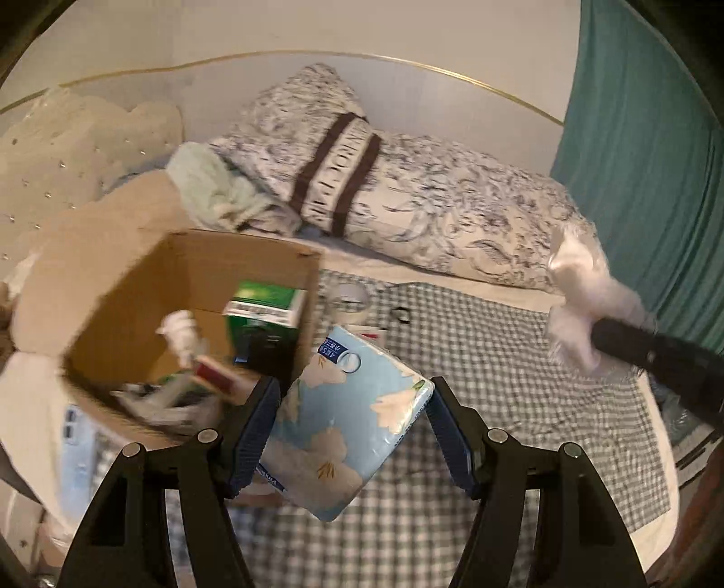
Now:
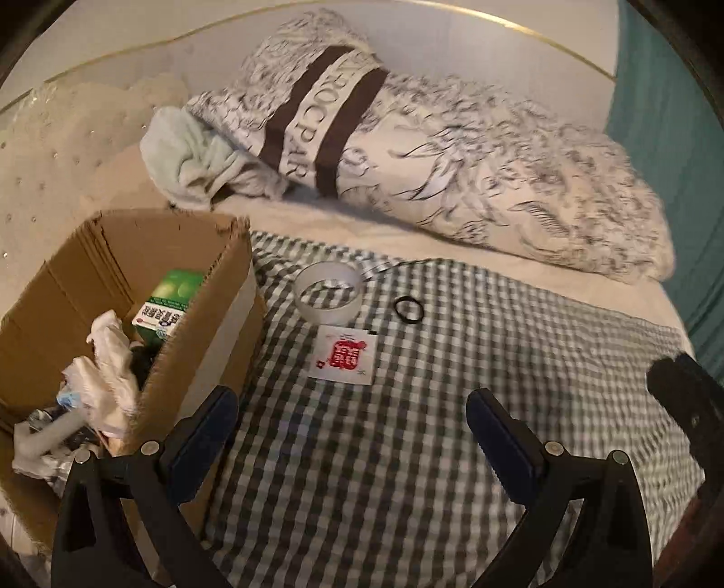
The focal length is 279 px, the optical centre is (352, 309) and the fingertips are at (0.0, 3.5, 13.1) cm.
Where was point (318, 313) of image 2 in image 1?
[343, 316]
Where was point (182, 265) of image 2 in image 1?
[253, 277]
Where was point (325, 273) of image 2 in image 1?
[342, 291]
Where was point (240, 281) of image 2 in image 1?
[314, 292]
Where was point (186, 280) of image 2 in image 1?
[263, 287]
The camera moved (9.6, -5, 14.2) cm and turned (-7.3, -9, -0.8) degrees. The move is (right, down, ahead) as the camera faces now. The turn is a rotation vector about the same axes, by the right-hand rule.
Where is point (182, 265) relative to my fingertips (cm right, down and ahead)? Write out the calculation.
Match in image 1: (253, 277)
Lens distortion: too large to triangulate
Depth by eye ≈ 23.7 cm
Right of the camera ≈ -16.8 cm
Down from the camera ≈ -4.4 cm
Offset = (right, down, depth) - fingertips = (-16.8, -4.4, 23.7) - (0.0, 3.5, 13.1) = (-16.8, -7.9, 10.6) cm
Between the fingers? no
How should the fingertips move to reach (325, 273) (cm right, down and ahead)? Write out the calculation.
Match in image 1: (342, 291)
Lens distortion: small
Corrected for the turn = (342, 291) rotated by (7.3, 9, 0.8) degrees = (387, 255)
Parallax in x = 387 - 325 = 62 px
Pixels from centre = 387 - 352 = 35 px
Depth = (focal length · move right - pixels from centre · move ahead) / parallax = (279 · 9.6 - 35 · 14.2) / 62 = (2678.4 - 497) / 62 = 2181.4 / 62 = 35.2 cm
Right of the camera = (x - centre x) · depth / focal length = (325 - 352) · 35.2 / 279 = -3.4 cm
Down from the camera = (y - centre y) · depth / focal length = (273 - 309) · 35.2 / 279 = -4.5 cm
Offset = (right, down, depth) - fingertips = (-3.4, -4.5, 35.2) - (0.0, 3.5, 13.1) = (-3.4, -8.0, 22.1) cm
Between the fingers? no
